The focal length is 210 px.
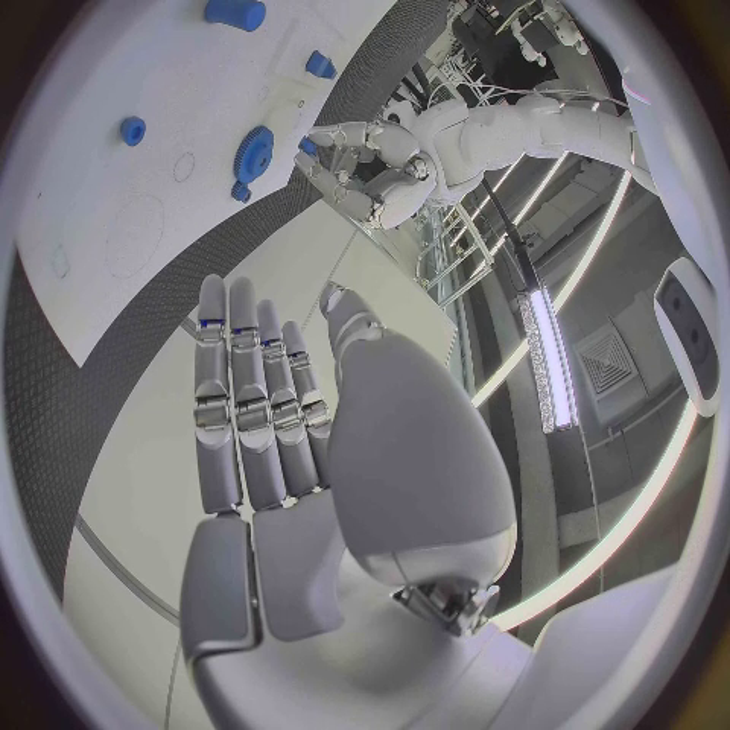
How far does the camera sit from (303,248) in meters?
1.080

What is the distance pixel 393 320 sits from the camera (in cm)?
130.8

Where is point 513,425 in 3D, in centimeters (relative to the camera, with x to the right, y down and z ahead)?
(173.3, 54.8, 188.3)

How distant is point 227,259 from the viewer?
0.974 ft

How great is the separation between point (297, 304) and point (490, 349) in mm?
2573

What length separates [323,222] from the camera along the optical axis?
1.105 metres

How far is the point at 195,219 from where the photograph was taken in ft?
0.527

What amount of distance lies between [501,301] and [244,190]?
3.158 meters

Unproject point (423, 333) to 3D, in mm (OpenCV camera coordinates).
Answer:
(456, -172, 1403)

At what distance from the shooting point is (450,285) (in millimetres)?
3051

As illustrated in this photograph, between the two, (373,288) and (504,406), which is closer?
(373,288)

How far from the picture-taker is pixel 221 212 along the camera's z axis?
19.9cm

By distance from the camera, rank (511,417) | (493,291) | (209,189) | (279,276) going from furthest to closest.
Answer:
(493,291) > (511,417) > (279,276) > (209,189)

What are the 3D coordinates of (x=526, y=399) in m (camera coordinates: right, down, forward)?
(1.843, 0.308, 1.792)

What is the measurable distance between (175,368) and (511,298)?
3.370m

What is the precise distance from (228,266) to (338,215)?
1.000m

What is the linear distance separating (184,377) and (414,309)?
1.365m

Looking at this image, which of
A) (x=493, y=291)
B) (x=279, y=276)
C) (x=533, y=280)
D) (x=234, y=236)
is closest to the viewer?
(x=234, y=236)

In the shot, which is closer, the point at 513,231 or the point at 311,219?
the point at 513,231

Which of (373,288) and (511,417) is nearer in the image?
(373,288)

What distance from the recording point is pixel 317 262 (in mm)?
1120

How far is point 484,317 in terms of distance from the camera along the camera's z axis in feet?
8.856

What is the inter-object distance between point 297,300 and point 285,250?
24.2 cm
